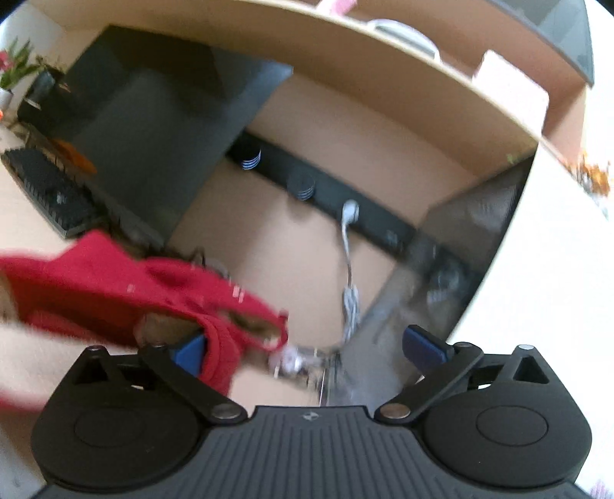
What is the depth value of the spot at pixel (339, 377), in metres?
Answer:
About 0.465 metres.
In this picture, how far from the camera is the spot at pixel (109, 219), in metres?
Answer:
Estimated at 0.488 metres.
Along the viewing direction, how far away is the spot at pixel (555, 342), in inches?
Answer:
The spot at pixel (555, 342) sits about 6.9 inches away.
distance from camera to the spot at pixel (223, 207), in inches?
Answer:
Close to 24.5 inches.
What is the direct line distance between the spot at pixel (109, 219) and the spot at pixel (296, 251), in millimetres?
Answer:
approx 422 millimetres
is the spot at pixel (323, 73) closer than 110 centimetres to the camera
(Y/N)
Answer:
Y
